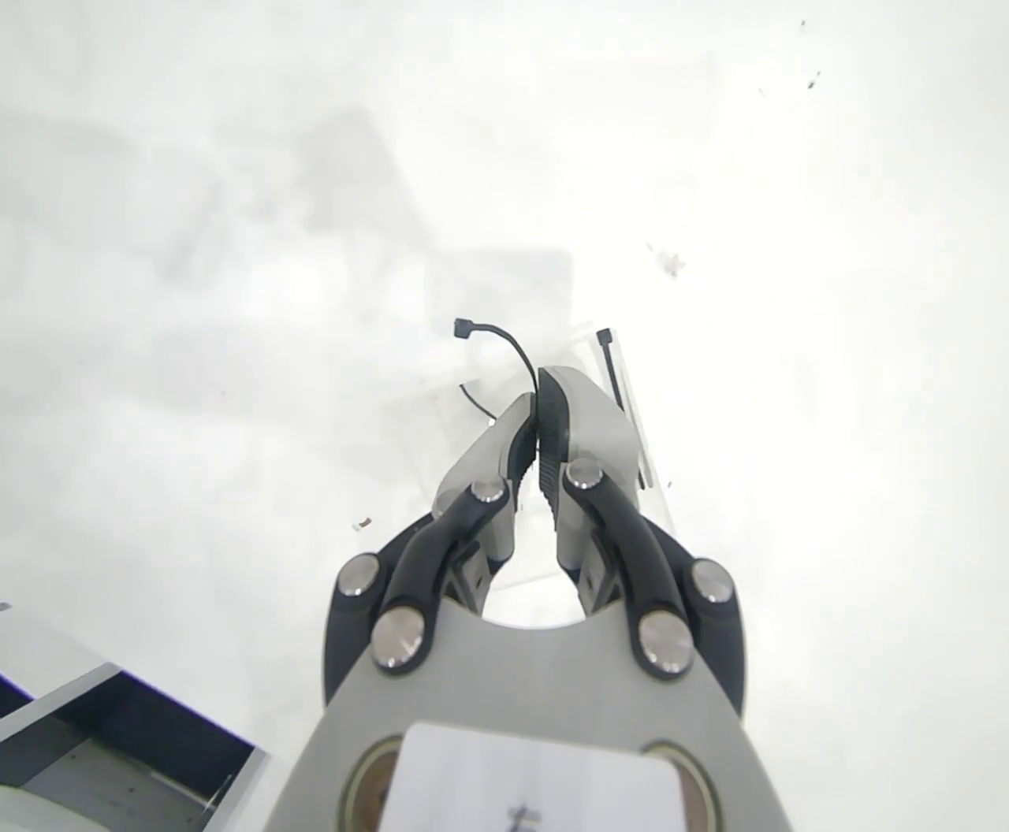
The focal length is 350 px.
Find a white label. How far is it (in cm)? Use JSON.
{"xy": [457, 778], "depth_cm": 4.5}
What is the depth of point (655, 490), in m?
0.180
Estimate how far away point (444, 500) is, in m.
0.084
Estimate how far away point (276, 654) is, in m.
0.219
